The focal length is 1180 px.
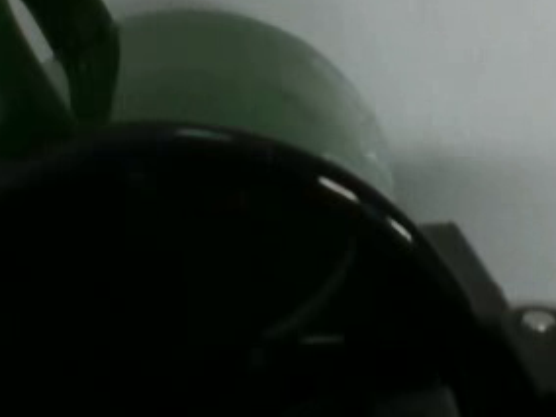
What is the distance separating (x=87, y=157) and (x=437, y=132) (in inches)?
3.96

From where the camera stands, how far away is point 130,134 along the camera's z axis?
141 mm

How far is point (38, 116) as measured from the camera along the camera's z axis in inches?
5.67

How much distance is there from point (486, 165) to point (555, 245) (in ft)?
0.07

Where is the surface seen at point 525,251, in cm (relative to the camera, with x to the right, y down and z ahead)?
(4.8, 0.8, 23.3)

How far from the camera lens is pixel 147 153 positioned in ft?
0.47

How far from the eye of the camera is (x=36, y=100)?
0.472 feet

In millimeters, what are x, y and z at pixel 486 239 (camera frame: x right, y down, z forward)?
(40, 6, 233)

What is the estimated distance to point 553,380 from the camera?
13.8cm

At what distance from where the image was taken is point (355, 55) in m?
0.22

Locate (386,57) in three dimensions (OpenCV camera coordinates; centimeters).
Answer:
(2.0, -2.8, 22.1)

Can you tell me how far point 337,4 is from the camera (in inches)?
8.57

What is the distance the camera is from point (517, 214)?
231 millimetres

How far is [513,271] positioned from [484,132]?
0.03 m

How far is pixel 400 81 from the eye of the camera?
0.729 feet

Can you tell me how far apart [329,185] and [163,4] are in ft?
0.28
